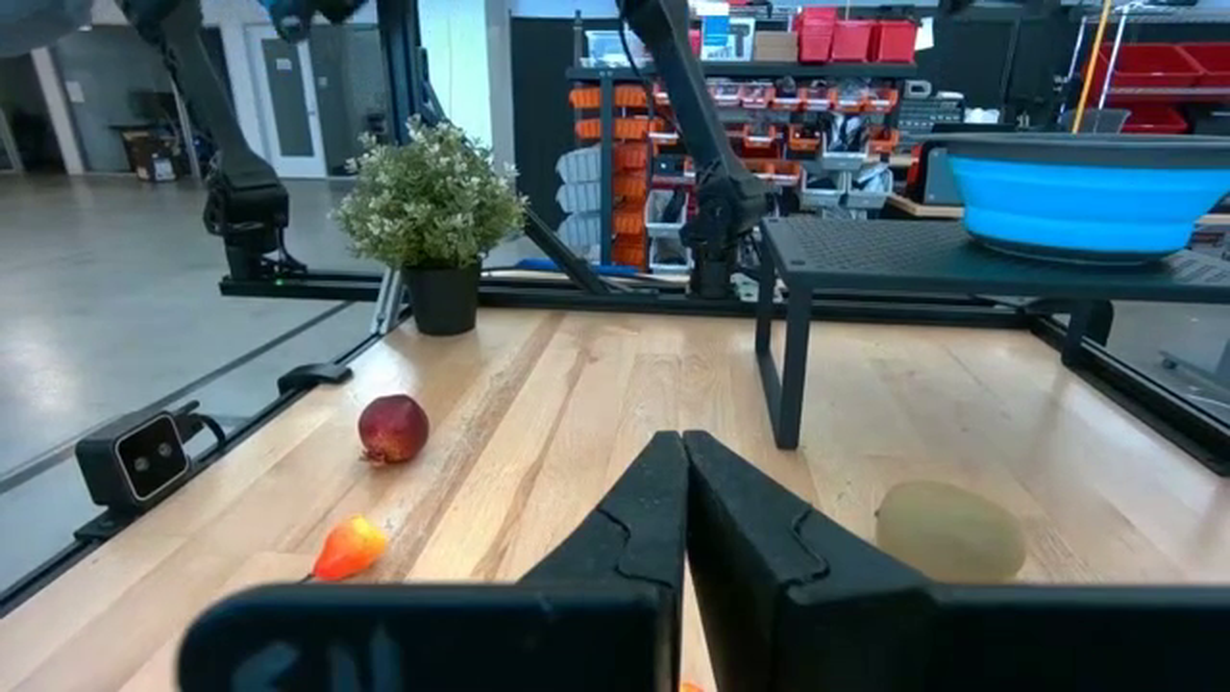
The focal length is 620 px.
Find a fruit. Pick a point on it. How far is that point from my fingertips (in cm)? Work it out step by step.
Where the fingertips would meet: at (678, 454), depth ≈ 10.9 cm
Fruit: at (394, 425), depth ≈ 42.4 cm
Forward = object depth − fingertip depth = 42.4 − 10.9 = 31.5 cm
Right of the fingertips ≈ -16.3 cm
Down from the fingertips ≈ 3.4 cm
Straight-line distance = √(forward² + right² + down²) = √(31.5² + (-16.3)² + 3.4²) = 35.6 cm
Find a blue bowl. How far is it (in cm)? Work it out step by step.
Location: (1079, 198)
Edge pixels: (1077, 260), (1080, 135)
Span in the image = √((1080 − 1077)² + (260 − 135)²) = 125 px
Actual span ≈ 8.6 cm
Depth = focal length × actual span / span in the image = 620 × 8.6 / 125 = 42.7 cm
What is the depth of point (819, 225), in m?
0.561
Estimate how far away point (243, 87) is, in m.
4.480
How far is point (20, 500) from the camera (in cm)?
177.2
